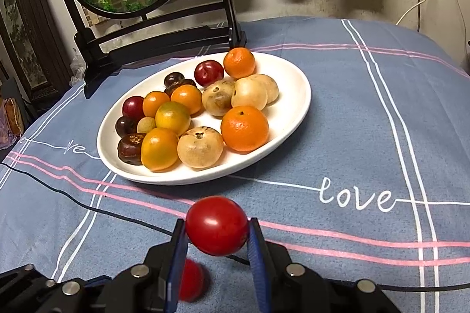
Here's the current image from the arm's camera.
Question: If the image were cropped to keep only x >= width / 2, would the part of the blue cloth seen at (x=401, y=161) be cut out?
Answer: no

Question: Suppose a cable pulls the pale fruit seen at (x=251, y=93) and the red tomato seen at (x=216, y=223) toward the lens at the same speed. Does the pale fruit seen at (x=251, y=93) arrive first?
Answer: no

